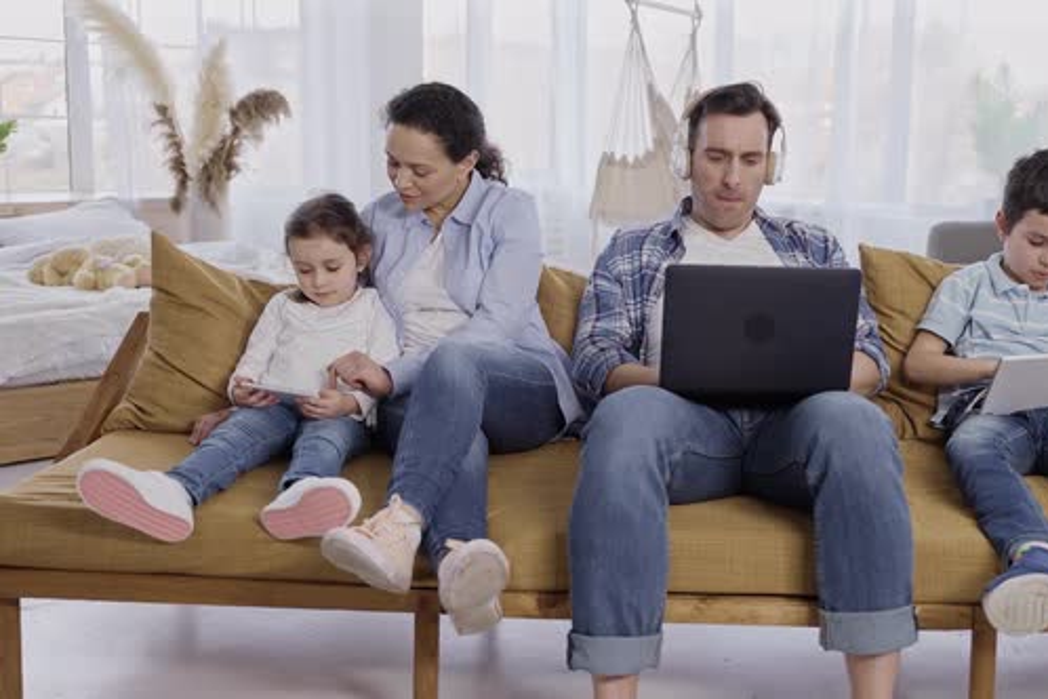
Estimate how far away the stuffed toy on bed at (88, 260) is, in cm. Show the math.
Opposite edges: (27, 271), (150, 262)
Real size ≈ 36.1 cm
Apparent size = sqrt((150 - 27)^2 + (271 - 262)^2) = 123 px
Focal length ≈ 1400 px
Distance from the camera = focal length * real size / apparent size = 1400 * 36.1 / 123 = 410.9 cm
